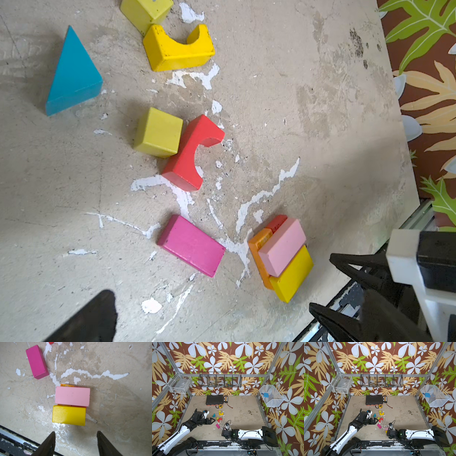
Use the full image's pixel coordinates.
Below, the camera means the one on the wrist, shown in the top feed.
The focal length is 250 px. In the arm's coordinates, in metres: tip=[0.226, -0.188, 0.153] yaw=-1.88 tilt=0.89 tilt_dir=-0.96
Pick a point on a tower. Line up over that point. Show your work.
Tower: pixel (282, 253)
Going straight down, the gripper lands at: (133, 261)
Error right in the picture ≈ 0.148 m
Error up in the picture ≈ -0.004 m
Picture right, in the arm's axes = (cos(yaw), sin(yaw)) = (cos(-1.88), sin(-1.88)) = (-0.304, -0.953)
Picture up, in the arm's axes = (-sin(yaw), cos(yaw)) = (0.953, -0.304)
Move = error right * picture right + error up * picture up = 0.148 * (-0.304, -0.953) + (-0.004) * (0.953, -0.304) = (-0.049, -0.140) m
Goal = tip + move = (0.226, -0.188) + (-0.049, -0.140) = (0.177, -0.328) m
Distance to move = sqrt((-0.049)^2 + (-0.140)^2) = 0.148 m
Already lined up (within 0.02 m)? 0.148 >= 0.02, so no
